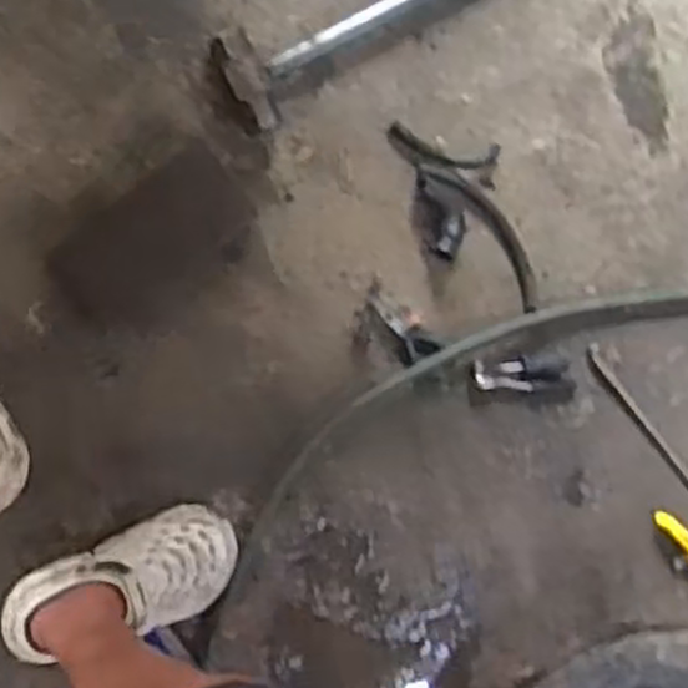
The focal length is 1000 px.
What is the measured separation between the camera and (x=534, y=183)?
56.49 inches

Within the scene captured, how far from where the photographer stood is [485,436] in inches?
57.79

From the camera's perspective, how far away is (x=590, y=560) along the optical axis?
1.529 meters

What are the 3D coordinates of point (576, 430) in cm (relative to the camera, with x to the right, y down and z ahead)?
(31.4, 11.1, 149.8)

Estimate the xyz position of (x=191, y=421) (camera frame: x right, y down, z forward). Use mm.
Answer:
(-205, 102, 1346)

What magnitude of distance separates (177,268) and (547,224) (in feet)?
1.723

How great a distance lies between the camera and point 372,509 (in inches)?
56.45

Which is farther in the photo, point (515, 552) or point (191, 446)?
point (515, 552)

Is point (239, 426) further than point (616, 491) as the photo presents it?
No

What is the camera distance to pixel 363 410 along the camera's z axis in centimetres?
141.4

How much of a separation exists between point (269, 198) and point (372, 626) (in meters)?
0.587

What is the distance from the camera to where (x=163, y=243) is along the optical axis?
129.5 centimetres

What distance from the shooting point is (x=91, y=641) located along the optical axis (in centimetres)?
109.1

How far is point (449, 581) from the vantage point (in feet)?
4.818

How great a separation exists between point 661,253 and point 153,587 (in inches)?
32.55

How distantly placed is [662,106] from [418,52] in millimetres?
363

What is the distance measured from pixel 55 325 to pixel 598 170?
783 mm

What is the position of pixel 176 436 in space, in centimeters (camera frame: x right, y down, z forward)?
(-22.4, 12.1, 134.3)

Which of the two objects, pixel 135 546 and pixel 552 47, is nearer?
pixel 135 546

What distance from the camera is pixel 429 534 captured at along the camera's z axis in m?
1.457

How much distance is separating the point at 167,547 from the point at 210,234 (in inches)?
15.73
